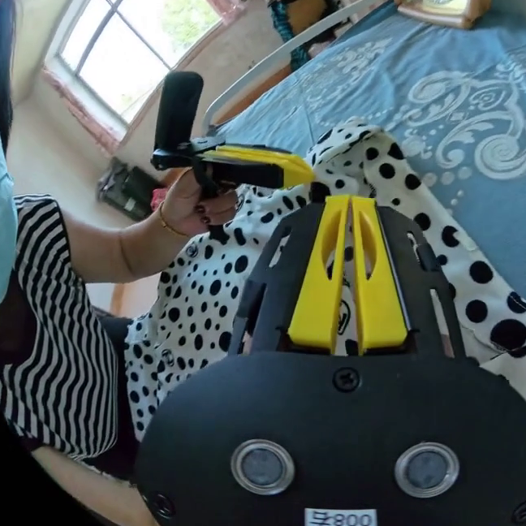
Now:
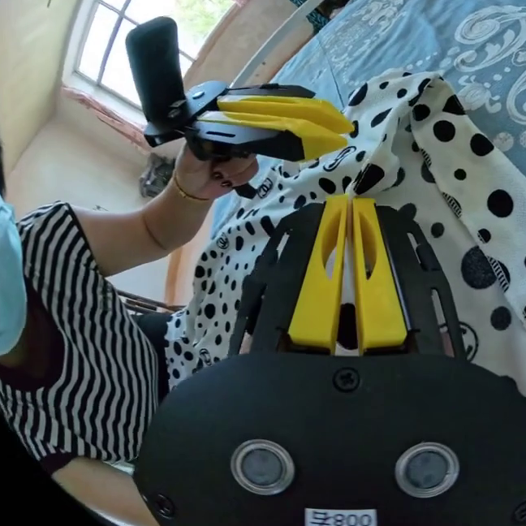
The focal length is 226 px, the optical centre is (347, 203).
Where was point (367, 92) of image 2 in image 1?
[331, 135]
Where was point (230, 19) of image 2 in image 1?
[215, 35]
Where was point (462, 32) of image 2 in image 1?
[414, 93]
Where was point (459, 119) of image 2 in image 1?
[399, 163]
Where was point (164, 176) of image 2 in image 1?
[123, 184]
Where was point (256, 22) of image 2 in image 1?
[238, 43]
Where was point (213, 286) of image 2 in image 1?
[178, 291]
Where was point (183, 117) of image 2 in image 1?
moved
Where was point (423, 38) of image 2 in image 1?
[384, 93]
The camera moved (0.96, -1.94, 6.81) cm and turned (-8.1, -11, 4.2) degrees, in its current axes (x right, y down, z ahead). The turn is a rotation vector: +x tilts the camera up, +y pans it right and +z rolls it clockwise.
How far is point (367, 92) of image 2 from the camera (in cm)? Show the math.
Same point in image 1: (331, 135)
Lens distortion: too large to triangulate
Depth ≈ 24.2 cm
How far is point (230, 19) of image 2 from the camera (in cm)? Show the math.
Same point in image 1: (215, 35)
Lens distortion: too large to triangulate
Depth ≈ 200.9 cm
